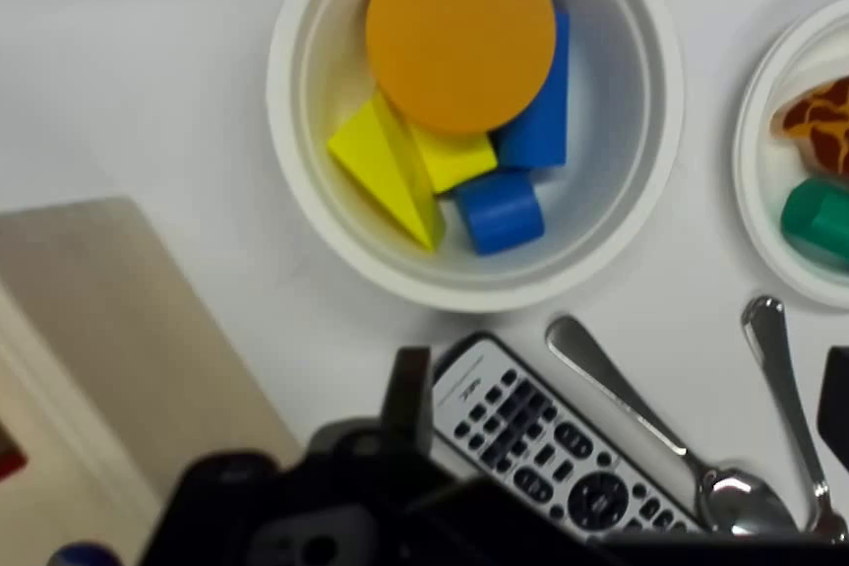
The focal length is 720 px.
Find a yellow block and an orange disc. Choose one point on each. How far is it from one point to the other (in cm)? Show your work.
Yellow block: at (371, 145), depth ~ 26.9 cm
Orange disc: at (458, 22), depth ~ 26.5 cm
Gap across the image ~ 5.5 cm
Depth gap = 26.9 - 26.5 = 0.4 cm
Straight-line distance = sqrt(gap across the image**2 + depth gap**2) = sqrt(5.5**2 + 0.4**2) = 5.5 cm
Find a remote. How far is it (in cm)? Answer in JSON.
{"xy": [507, 420], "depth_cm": 32.7}
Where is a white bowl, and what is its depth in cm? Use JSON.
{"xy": [598, 194], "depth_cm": 30.1}
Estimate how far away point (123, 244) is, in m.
0.258
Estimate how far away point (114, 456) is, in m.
0.181
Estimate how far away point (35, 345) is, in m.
0.172
